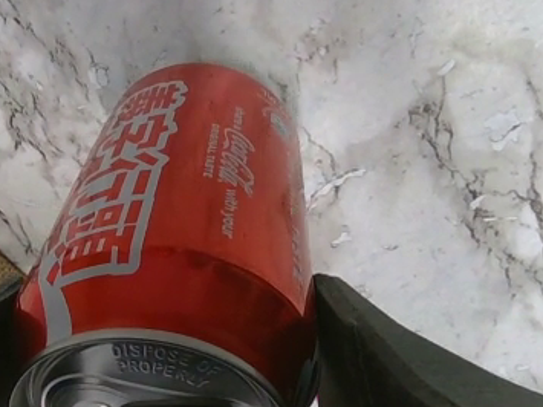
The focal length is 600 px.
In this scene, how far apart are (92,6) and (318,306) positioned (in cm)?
11.9

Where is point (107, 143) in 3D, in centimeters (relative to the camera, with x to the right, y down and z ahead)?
(-4.2, -1.6, 15.0)

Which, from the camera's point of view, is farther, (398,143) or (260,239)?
(398,143)

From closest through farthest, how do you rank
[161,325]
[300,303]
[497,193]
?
[161,325], [300,303], [497,193]

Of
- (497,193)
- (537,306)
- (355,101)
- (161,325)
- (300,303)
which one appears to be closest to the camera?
(161,325)

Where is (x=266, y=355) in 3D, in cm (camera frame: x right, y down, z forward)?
(-0.1, 2.8, 11.0)

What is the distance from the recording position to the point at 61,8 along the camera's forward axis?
0.184 m

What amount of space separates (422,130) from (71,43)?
0.401 ft

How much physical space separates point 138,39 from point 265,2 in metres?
0.042

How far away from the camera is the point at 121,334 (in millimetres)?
100

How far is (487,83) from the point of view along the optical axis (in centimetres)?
20.5

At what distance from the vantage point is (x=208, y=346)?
10.3cm

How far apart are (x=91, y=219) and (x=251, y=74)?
9.7 centimetres

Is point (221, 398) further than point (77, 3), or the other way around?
point (77, 3)

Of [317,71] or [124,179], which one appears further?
[317,71]

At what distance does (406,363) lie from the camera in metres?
0.092

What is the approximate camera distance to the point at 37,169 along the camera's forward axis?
21.4 cm

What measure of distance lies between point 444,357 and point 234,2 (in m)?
0.131

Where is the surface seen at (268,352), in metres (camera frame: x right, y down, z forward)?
(-0.001, 0.027, 0.110)

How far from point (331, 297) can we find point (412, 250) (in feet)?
0.393

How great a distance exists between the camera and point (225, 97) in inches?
6.55

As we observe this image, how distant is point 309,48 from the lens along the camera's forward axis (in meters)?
0.196

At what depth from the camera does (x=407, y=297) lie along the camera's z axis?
254 millimetres
